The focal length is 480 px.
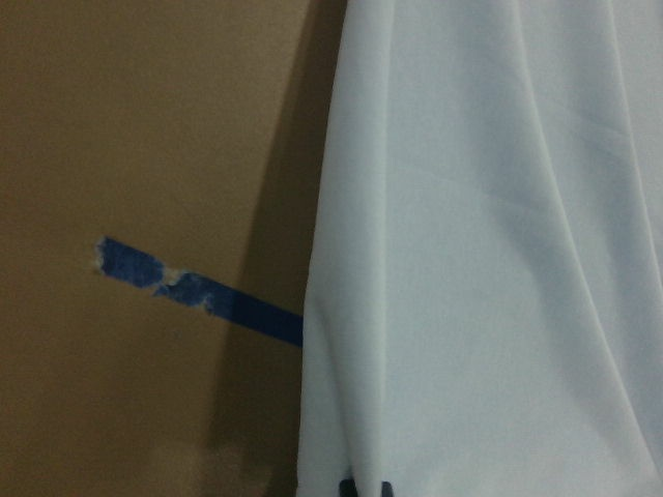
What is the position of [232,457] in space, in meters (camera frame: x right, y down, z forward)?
(-0.032, 0.067, 0.157)

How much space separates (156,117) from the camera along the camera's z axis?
5.46 inches

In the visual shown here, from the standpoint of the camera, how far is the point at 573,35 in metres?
0.22

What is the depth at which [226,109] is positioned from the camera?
148 mm

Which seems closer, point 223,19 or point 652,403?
point 223,19

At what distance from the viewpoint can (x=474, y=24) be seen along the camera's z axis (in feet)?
0.63

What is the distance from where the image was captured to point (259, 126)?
0.15 metres

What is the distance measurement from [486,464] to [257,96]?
178mm

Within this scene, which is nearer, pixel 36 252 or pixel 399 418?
pixel 36 252

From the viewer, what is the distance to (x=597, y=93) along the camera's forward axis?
233 millimetres

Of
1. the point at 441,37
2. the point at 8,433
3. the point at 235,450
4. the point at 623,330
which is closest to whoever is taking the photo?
the point at 8,433

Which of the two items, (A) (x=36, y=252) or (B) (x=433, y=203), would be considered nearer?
(A) (x=36, y=252)

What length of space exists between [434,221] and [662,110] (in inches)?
6.78

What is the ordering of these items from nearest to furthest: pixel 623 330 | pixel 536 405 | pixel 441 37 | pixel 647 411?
pixel 441 37
pixel 536 405
pixel 623 330
pixel 647 411

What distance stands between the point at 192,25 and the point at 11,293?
0.09 m

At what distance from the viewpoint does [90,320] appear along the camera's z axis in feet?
0.44

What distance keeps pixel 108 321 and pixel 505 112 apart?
0.558 ft

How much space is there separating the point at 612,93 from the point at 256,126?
188mm

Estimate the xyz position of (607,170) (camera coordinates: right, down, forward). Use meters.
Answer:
(0.139, -0.041, 0.242)

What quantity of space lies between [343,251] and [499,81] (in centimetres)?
10.5

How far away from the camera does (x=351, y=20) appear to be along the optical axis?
0.17 metres

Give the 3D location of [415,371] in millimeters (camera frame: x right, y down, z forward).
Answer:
(33, 47, 190)

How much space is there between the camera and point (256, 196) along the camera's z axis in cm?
15.5
